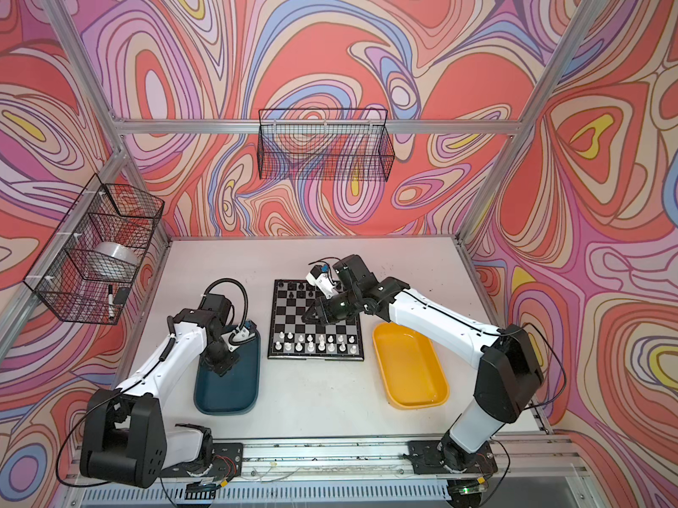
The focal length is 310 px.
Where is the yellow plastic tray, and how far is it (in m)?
(413, 374), 0.897 m
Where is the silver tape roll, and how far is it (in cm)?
(110, 254), 74.5 cm
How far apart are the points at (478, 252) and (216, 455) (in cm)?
111.7
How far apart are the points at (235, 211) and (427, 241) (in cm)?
77.6
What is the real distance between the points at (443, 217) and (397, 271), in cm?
30.9
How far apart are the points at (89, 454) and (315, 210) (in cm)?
97.0
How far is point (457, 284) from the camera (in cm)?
110.4
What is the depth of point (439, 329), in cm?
52.5
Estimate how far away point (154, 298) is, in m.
1.055
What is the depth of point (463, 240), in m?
1.285
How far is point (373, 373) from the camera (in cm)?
89.4
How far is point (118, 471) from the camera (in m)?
0.410
